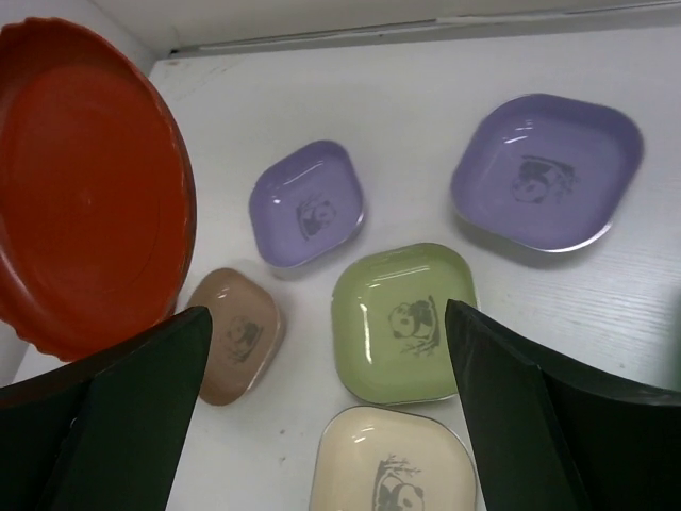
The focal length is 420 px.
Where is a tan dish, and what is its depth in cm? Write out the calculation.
Position in the image: (249, 329)
Edges: (229, 269), (246, 391)
Span in the image = √((246 - 229)² + (391 - 269)²) = 123 px
Actual span ≈ 14.3 cm
Distance = focal length × actual span / span in the image = 420 × 14.3 / 123 = 48.8 cm
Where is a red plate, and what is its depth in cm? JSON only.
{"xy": [98, 202], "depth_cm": 22.4}
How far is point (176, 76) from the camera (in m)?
0.744
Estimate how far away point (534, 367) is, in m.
0.085
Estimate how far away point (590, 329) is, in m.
0.347
